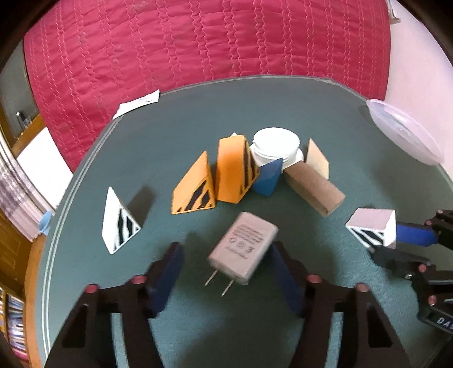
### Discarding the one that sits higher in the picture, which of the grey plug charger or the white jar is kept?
The grey plug charger

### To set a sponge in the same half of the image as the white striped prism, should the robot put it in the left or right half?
Left

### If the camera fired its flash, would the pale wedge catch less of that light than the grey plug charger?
Yes

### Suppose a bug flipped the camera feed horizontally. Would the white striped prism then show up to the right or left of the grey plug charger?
Right

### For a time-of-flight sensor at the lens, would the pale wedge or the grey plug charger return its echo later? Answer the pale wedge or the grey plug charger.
The pale wedge

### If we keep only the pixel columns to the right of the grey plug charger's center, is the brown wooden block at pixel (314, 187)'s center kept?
Yes

